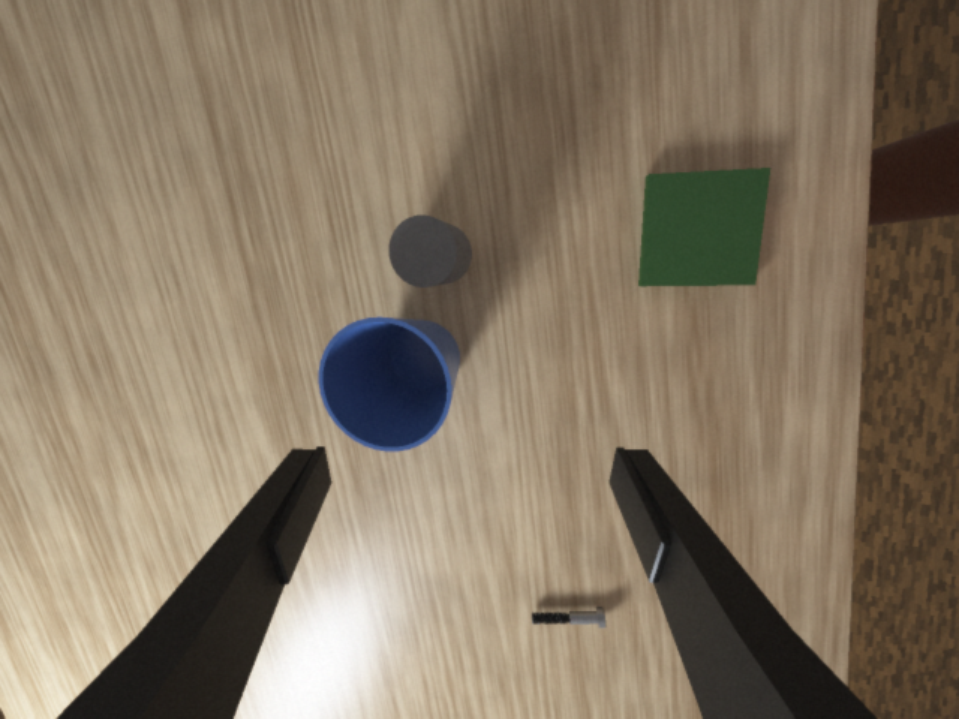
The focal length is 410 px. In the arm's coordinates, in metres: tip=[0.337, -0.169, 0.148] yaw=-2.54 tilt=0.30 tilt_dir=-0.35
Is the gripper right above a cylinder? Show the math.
Cylinder: at (429, 252)
Where the gripper would land: (520, 338)
Gap right in the image ≈ -0.056 m
Gap up in the image ≈ 0.063 m
Image right, in the arm's axes = (cos(yaw), sin(yaw)) = (cos(-2.54), sin(-2.54)) = (-0.824, -0.566)
Image up, in the arm's axes = (-sin(yaw), cos(yaw)) = (0.566, -0.824)
Move = gap right * image right + gap up * image up = -0.056 * (-0.824, -0.566) + 0.063 * (0.566, -0.824) = (0.082, -0.020) m
New position = tip + move = (0.337, -0.169) + (0.082, -0.020) = (0.419, -0.189) m
Length of the move = sqrt(0.082^2 + (-0.020)^2) = 0.084 m
Lined up (within 0.02 m)? 0.084 >= 0.02, so no
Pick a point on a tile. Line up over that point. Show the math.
Tile: at (703, 228)
Where the gripper would land: (520, 338)
Gap right in the image ≈ 0.120 m
Gap up in the image ≈ 0.080 m
Image right, in the arm's axes = (cos(yaw), sin(yaw)) = (cos(-2.54), sin(-2.54)) = (-0.824, -0.566)
Image up, in the arm's axes = (-sin(yaw), cos(yaw)) = (0.566, -0.824)
Move = gap right * image right + gap up * image up = 0.120 * (-0.824, -0.566) + 0.080 * (0.566, -0.824) = (-0.054, -0.134) m
New position = tip + move = (0.337, -0.169) + (-0.054, -0.134) = (0.283, -0.303) m
Length of the move = sqrt((-0.054)^2 + (-0.134)^2) = 0.144 m
Lined up before moving (within 0.02 m)? 0.144 >= 0.02, so no
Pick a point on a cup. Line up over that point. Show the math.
Cup: at (390, 381)
Where the gripper would land: (520, 338)
Gap right in the image ≈ -0.101 m
Gap up in the image ≈ -0.036 m
Image right, in the arm's axes = (cos(yaw), sin(yaw)) = (cos(-2.54), sin(-2.54)) = (-0.824, -0.566)
Image up, in the arm's axes = (-sin(yaw), cos(yaw)) = (0.566, -0.824)
Move = gap right * image right + gap up * image up = -0.101 * (-0.824, -0.566) + (-0.036) * (0.566, -0.824) = (0.063, 0.087) m
New position = tip + move = (0.337, -0.169) + (0.063, 0.087) = (0.400, -0.082) m
Length of the move = sqrt(0.063^2 + 0.087^2) = 0.107 m
Lined up before moving (within 0.02 m)? 0.107 >= 0.02, so no
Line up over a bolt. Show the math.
Bolt: at (571, 617)
Where the gripper would land: (520, 338)
Gap right in the image ≈ 0.053 m
Gap up in the image ≈ -0.241 m
Image right, in the arm's axes = (cos(yaw), sin(yaw)) = (cos(-2.54), sin(-2.54)) = (-0.824, -0.566)
Image up, in the arm's axes = (-sin(yaw), cos(yaw)) = (0.566, -0.824)
Move = gap right * image right + gap up * image up = 0.053 * (-0.824, -0.566) + (-0.241) * (0.566, -0.824) = (-0.180, 0.169) m
New position = tip + move = (0.337, -0.169) + (-0.180, 0.169) = (0.157, 0.000) m
Length of the move = sqrt((-0.180)^2 + 0.169^2) = 0.247 m
Lined up before moving (within 0.02 m)? 0.247 >= 0.02, so no
